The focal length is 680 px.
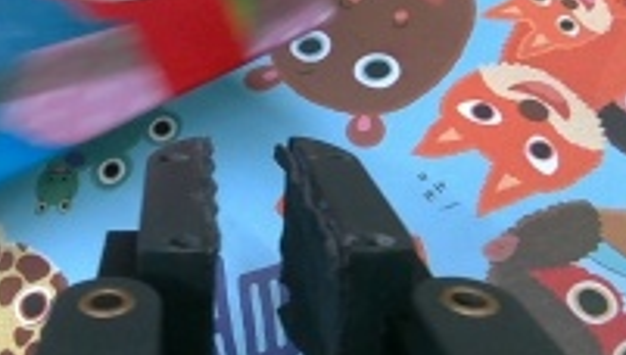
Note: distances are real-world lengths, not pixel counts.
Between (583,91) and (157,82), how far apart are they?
0.08m

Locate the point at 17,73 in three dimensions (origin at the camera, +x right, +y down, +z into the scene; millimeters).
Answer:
(-55, -20, 119)

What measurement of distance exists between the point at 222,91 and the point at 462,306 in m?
0.09

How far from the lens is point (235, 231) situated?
0.13 m

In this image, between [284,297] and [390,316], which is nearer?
[390,316]

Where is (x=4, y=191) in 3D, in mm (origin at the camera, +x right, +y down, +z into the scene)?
(-67, 3, 139)

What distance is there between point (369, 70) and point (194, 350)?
0.09 metres

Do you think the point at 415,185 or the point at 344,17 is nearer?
the point at 415,185

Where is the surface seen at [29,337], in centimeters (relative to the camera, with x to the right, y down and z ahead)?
(-5.4, 3.1, 12.3)

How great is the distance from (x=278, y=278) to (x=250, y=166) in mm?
25

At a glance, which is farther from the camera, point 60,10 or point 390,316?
point 60,10

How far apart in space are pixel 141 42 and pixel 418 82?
0.06 m

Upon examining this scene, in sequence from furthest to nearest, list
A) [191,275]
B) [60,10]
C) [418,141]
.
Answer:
[418,141] → [60,10] → [191,275]

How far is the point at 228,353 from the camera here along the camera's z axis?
0.12m

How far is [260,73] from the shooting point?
0.494ft

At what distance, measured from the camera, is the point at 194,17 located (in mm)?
127

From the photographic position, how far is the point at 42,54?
11.9 centimetres

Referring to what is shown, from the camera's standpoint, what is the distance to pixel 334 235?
7.7 cm

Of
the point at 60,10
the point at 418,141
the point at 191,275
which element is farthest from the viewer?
the point at 418,141

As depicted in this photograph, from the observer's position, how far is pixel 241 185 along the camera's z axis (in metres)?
0.14

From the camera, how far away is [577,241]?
0.13 metres

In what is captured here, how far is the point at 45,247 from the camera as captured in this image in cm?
13.2

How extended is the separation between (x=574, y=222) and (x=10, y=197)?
0.363ft
